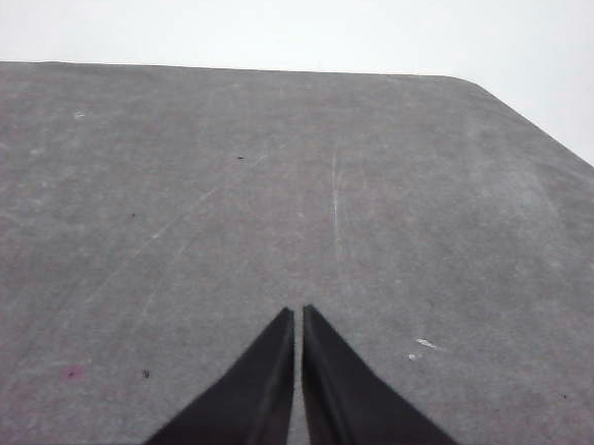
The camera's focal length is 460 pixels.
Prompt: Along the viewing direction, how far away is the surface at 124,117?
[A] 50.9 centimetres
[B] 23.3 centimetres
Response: [A]

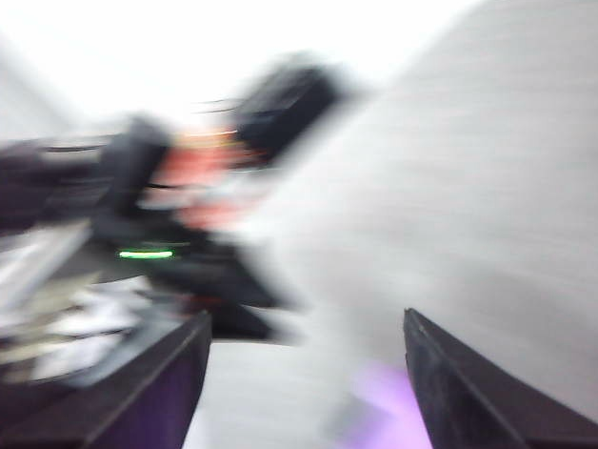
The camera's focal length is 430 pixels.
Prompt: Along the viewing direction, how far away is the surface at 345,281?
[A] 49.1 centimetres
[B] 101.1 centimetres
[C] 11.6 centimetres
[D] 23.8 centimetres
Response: [A]

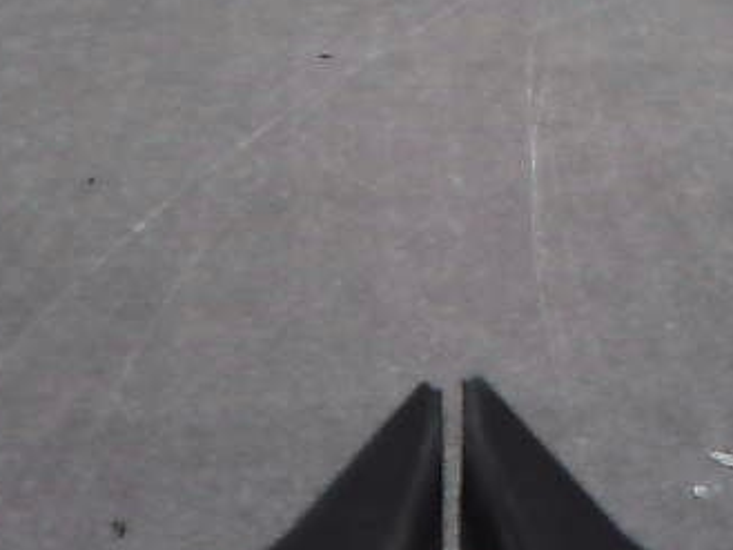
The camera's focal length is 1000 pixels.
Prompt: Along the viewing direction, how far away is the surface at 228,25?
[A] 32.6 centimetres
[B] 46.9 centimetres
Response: [B]

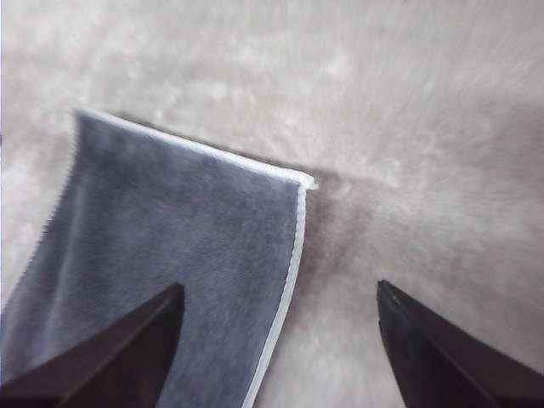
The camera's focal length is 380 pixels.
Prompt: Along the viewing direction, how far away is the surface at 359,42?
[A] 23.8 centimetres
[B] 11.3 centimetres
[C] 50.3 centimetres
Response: [A]

